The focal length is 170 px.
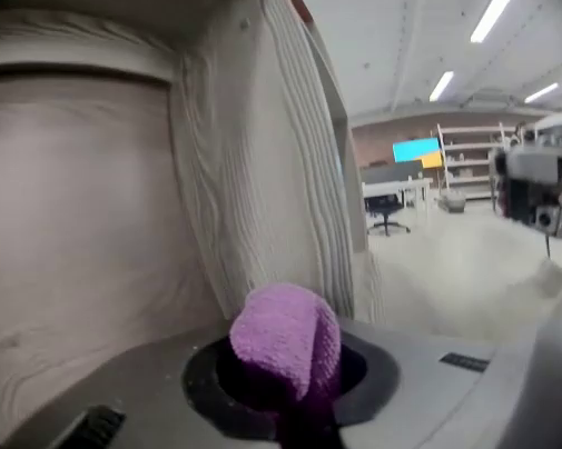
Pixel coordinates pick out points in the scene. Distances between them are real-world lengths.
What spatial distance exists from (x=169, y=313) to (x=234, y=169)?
12.7cm

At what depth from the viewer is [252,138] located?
0.338 ft

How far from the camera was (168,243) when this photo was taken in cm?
12.4

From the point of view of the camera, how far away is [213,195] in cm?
12.4

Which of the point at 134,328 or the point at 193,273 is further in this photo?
the point at 193,273

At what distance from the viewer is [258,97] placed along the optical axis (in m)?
0.089

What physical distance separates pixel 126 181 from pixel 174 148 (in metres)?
0.055

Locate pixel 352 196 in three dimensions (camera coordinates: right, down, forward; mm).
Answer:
(131, -53, 297)

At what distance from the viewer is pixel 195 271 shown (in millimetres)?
139

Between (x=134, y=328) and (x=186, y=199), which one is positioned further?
(x=186, y=199)

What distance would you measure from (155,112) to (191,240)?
12.9cm

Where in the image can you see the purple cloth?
[285, 335]

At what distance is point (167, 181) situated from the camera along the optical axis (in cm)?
12.9

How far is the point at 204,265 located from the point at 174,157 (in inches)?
4.17

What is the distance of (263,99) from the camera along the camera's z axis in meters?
0.089

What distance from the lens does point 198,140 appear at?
12.0 cm

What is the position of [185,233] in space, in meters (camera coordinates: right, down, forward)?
(-0.086, 0.008, 0.138)
